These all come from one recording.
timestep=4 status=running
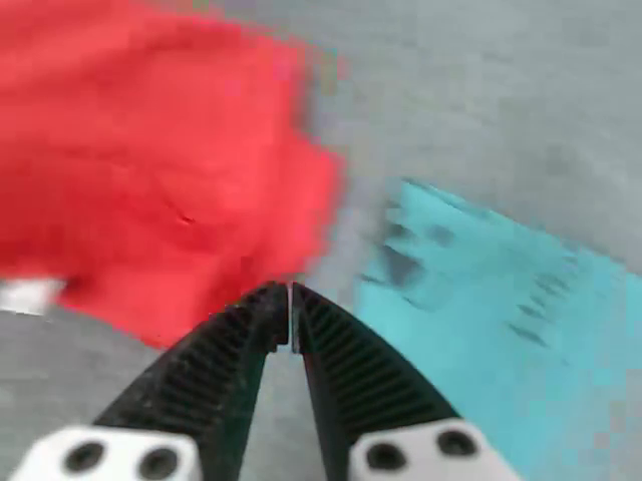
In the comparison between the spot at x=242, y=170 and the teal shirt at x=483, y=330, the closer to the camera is the spot at x=242, y=170.
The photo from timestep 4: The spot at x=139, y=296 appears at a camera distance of 22 cm.
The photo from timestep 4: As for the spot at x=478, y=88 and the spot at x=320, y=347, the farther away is the spot at x=478, y=88.
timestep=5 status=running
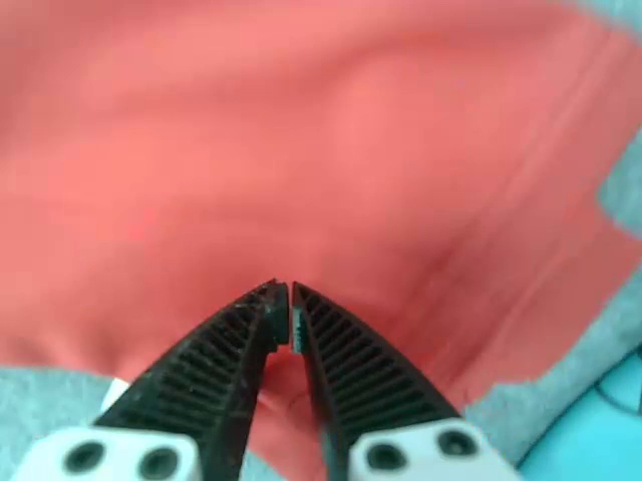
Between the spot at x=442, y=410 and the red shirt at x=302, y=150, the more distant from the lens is the red shirt at x=302, y=150.
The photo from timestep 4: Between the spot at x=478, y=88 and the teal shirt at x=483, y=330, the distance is 14 cm.
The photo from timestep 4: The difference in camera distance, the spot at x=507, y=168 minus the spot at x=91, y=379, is 4 cm.
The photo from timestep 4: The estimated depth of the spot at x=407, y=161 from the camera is 25 cm.
